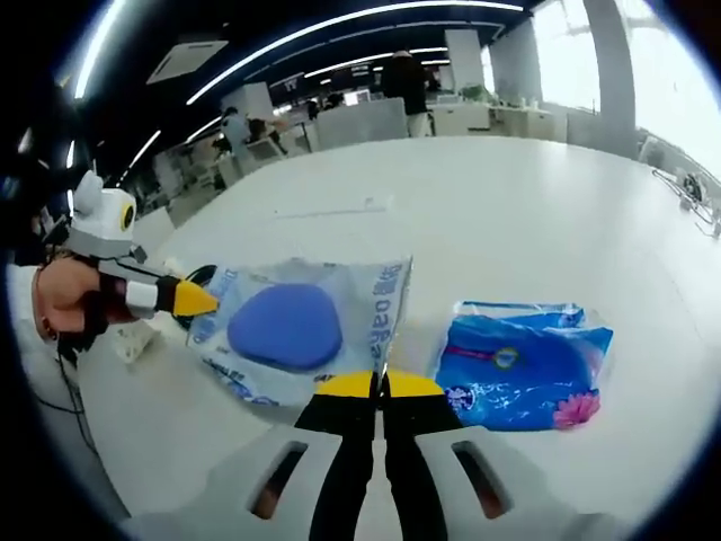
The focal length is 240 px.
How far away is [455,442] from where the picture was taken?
2.01 inches

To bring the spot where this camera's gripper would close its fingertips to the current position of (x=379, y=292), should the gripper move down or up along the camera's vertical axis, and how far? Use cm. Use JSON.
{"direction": "up", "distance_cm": 3.7}

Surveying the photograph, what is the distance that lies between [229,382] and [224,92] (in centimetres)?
572.2

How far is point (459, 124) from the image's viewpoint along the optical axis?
2.426 m

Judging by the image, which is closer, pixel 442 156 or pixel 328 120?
pixel 442 156

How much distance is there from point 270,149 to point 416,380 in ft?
9.542

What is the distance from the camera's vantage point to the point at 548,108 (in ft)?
8.022

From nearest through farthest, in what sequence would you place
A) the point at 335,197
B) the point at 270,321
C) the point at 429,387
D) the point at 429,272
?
the point at 429,387
the point at 270,321
the point at 429,272
the point at 335,197

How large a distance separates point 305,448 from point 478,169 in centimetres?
53.3

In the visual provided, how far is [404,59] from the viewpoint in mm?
1771

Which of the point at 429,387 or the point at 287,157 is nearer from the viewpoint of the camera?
the point at 429,387

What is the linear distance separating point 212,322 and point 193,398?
0.086 metres

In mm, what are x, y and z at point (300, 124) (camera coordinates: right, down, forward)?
(-1081, -2050, 3002)

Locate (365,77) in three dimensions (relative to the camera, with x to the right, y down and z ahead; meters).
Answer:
(-0.102, -2.522, 2.527)

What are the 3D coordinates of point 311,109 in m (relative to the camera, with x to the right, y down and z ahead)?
(-0.885, -2.196, 2.843)

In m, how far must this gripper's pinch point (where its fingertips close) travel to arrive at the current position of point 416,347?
0.056

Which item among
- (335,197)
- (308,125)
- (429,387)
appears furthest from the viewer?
(308,125)

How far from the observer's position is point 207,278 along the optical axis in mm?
304

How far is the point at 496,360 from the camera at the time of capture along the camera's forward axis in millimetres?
135

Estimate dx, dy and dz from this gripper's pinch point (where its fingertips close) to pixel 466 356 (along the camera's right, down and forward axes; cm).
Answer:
(5.1, 0.7, 1.3)

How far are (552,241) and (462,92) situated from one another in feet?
11.369

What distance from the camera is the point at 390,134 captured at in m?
1.004

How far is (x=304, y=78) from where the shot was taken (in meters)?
2.512

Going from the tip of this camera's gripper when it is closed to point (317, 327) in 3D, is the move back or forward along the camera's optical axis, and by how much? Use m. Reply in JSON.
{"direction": "forward", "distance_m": 0.035}

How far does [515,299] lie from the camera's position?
0.622 ft

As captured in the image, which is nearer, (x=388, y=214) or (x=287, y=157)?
(x=388, y=214)

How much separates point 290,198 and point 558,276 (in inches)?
20.55
